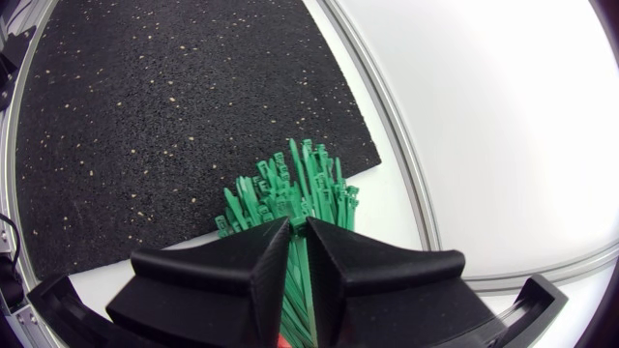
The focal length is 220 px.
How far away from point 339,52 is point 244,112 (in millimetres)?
316

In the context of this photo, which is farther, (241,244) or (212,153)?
(212,153)

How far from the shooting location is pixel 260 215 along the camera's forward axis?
167 millimetres

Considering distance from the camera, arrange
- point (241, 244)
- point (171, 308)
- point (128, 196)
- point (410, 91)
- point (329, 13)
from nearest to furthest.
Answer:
1. point (171, 308)
2. point (241, 244)
3. point (128, 196)
4. point (410, 91)
5. point (329, 13)

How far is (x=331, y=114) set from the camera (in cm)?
36.9

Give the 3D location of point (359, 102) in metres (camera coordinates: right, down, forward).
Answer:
(0.126, -0.129, 0.447)

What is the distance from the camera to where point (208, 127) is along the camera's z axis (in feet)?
0.82

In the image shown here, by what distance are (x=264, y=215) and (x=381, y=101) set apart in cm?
41.5

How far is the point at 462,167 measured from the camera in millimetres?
380

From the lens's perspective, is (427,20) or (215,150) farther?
(427,20)

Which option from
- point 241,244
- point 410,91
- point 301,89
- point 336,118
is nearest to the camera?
point 241,244

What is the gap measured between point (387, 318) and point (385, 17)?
583 mm

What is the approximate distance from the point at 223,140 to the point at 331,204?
0.15m

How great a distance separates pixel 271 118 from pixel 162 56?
0.605 feet

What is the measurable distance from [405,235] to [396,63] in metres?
0.40

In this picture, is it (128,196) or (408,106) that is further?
(408,106)

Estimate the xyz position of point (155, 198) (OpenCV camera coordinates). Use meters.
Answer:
(-0.155, 0.038, 0.197)

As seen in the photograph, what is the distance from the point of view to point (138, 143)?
0.20 metres

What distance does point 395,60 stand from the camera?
448mm

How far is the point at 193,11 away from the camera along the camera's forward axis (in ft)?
0.91

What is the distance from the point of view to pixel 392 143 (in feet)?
1.54

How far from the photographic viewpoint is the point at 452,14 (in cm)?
29.5

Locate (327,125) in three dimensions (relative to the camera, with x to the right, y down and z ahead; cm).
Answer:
(4.4, -6.3, 35.7)
